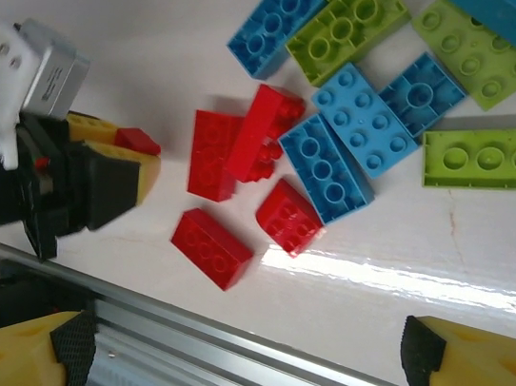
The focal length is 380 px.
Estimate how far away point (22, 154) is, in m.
0.213
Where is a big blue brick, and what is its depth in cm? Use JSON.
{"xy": [360, 117], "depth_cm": 21.6}
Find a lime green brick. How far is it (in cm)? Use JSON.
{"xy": [485, 159], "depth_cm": 19.6}
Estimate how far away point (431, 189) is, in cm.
22.1
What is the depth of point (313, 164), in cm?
24.0
